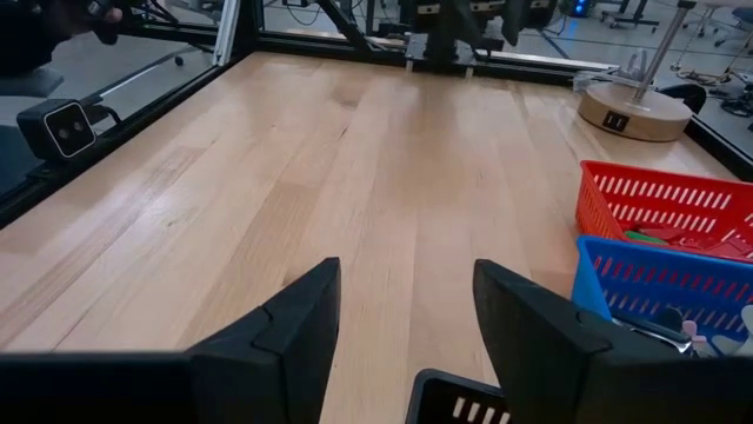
Operator: For alignment with the black basket at (453, 399), would you move the gripper left or right?
Robot: For the black basket at (453, 399), it's right.
Operator: For alignment with the blue basket at (637, 278), would you move the gripper left or right?
Robot: For the blue basket at (637, 278), it's right.
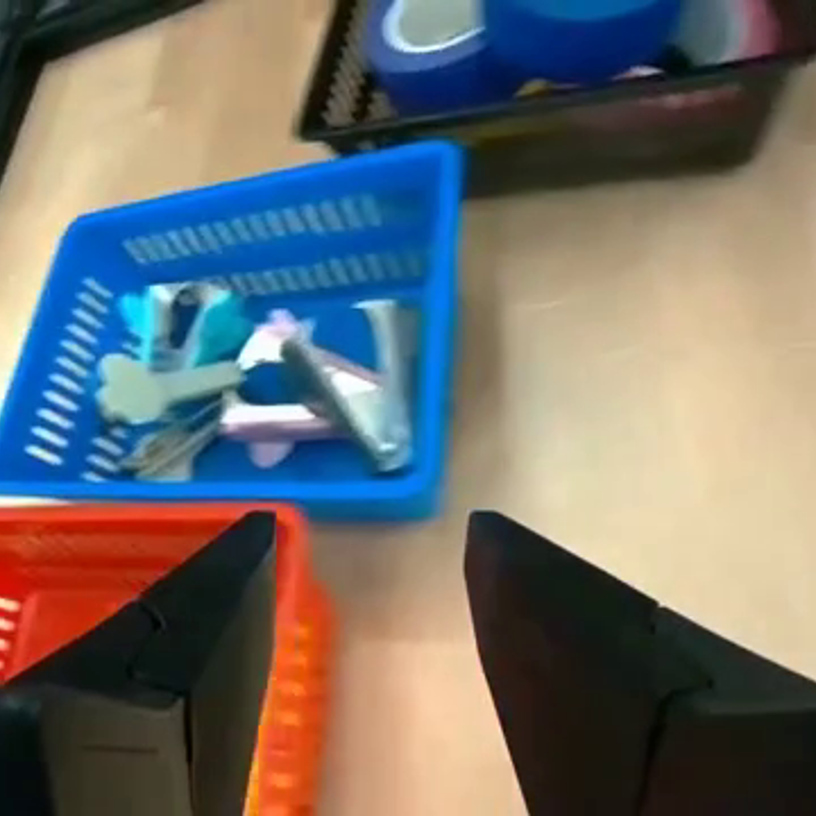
Operator: For alignment with the black basket at (681, 123), would you move the gripper left or right?
Robot: For the black basket at (681, 123), it's right.
Operator: For alignment with the red basket at (10, 579), would you move the gripper left or right?
Robot: For the red basket at (10, 579), it's left.
